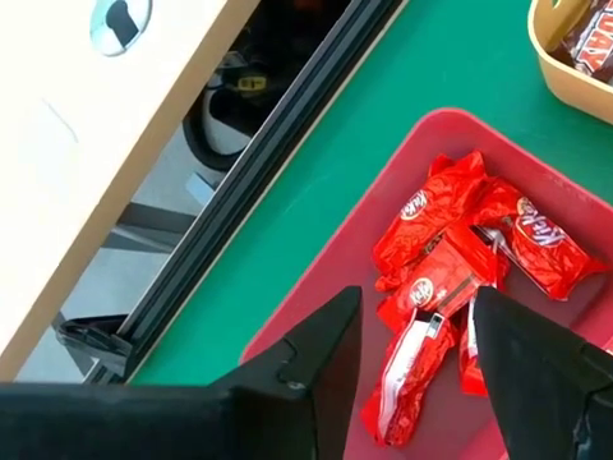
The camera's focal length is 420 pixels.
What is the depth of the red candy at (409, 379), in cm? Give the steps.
Actual size ≈ 2.7 cm
Edge pixels: (383, 367), (425, 387)
Apparent size = √((425 - 383)² + (387 - 367)²) = 47 px
Distance from the camera = focal length × actual size / apparent size = 420 × 2.7 / 47 = 24.1 cm
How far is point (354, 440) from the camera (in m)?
0.249
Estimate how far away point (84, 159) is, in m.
0.361
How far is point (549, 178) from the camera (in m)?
0.185
